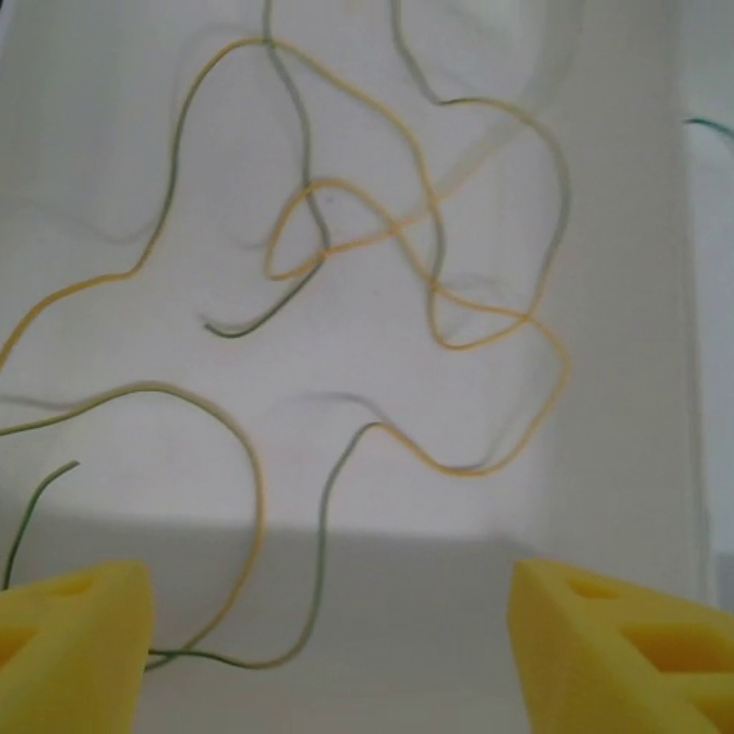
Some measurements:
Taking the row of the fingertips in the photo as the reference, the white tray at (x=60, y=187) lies above it.
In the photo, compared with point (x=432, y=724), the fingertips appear higher.
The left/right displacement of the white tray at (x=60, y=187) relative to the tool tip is 8.7cm to the left.
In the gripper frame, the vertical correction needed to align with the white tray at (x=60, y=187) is 4.1cm up.
